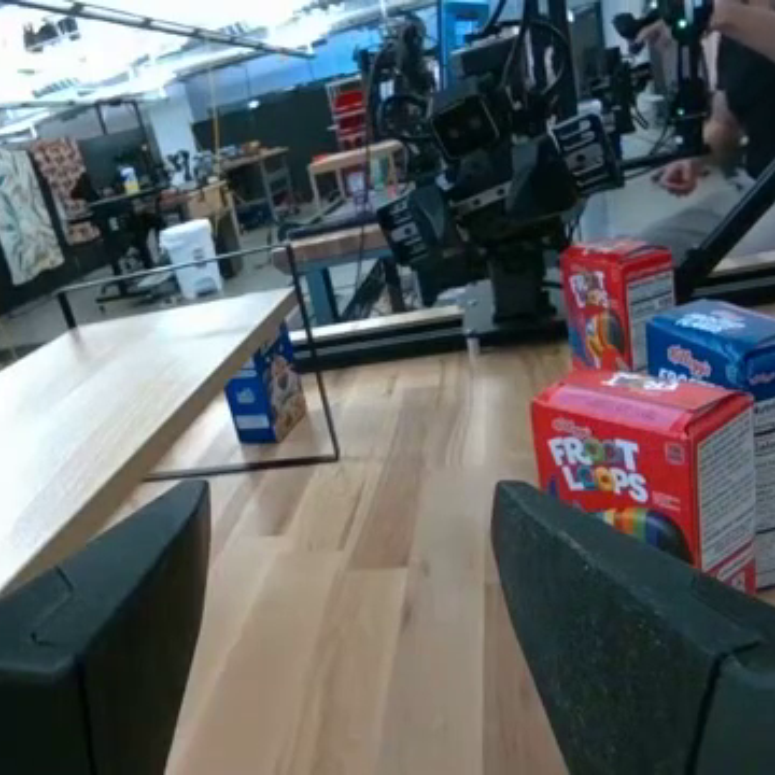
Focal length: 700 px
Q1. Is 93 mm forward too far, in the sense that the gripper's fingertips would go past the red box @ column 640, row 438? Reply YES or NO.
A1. NO

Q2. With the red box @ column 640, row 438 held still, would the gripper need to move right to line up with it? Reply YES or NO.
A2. YES

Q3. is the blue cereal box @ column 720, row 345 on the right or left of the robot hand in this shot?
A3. right

